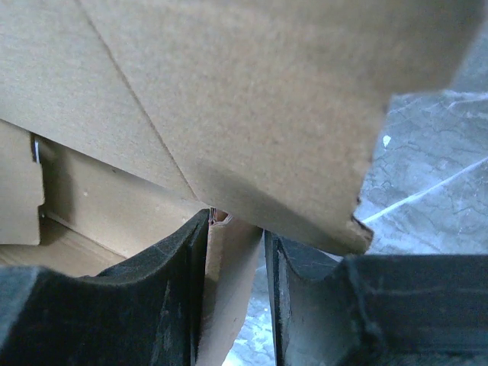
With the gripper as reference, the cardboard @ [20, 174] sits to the left.
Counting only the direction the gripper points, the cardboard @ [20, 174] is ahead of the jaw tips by 1.6 in.
